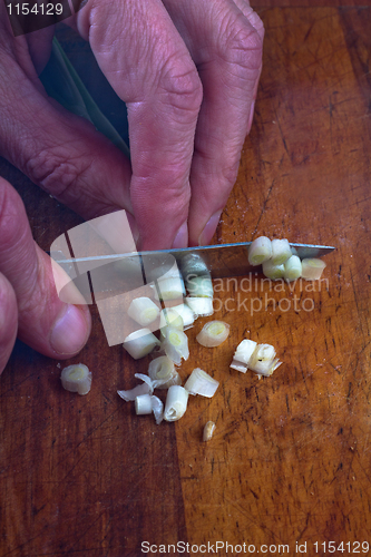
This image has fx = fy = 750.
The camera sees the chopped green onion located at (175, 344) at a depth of twenty-five centimetres.
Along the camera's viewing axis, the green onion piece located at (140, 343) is twenty-five centimetres out.
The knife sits twenty-six centimetres from the camera.
